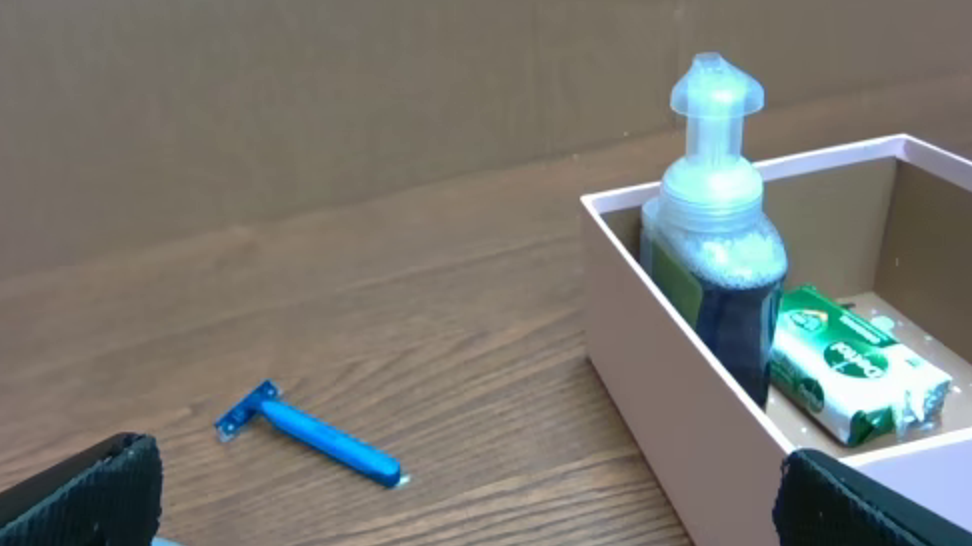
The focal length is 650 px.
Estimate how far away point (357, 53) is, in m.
0.559
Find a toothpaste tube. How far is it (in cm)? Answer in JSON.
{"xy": [871, 391], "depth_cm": 29.2}
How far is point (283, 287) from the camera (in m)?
0.495
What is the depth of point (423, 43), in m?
0.570
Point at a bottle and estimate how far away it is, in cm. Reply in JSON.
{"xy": [715, 255], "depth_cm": 27.2}
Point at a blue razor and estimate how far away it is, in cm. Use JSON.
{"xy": [301, 425], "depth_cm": 33.8}
